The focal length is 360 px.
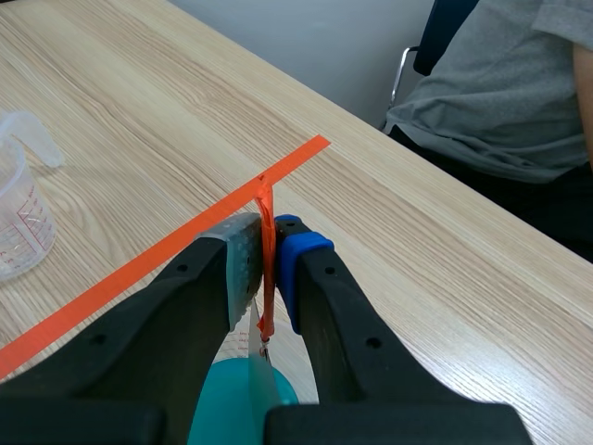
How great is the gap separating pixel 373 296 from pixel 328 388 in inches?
9.49

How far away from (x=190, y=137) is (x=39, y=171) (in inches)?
5.83

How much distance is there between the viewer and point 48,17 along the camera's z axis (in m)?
0.506

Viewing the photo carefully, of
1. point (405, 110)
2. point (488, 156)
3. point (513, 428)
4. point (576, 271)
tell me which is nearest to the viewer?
point (513, 428)

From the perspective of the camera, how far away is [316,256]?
0.318 ft

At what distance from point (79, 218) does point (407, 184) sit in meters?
0.323

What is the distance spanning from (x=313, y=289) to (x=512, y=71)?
594mm

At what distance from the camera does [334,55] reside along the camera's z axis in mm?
854

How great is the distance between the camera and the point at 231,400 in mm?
221

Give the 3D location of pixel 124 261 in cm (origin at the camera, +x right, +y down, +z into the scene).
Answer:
(-14.9, 3.4, 30.2)

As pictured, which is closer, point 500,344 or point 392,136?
point 500,344

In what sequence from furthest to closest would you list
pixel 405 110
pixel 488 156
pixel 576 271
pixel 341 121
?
pixel 405 110 > pixel 488 156 > pixel 341 121 > pixel 576 271

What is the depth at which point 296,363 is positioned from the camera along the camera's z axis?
10.61 inches

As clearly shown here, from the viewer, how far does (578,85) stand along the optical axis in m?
0.420

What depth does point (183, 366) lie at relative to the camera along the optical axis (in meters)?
0.083

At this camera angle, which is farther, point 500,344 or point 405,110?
point 405,110

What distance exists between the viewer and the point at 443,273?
1.088 feet

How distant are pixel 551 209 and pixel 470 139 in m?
0.178

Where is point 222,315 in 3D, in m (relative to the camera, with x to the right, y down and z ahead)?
(-0.022, 0.027, 0.101)

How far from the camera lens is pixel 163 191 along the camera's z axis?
350 mm

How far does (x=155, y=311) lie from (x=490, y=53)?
0.652 meters

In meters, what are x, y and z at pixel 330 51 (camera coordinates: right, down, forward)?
(0.067, -0.398, 0.848)

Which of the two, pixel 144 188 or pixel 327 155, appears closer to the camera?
pixel 144 188
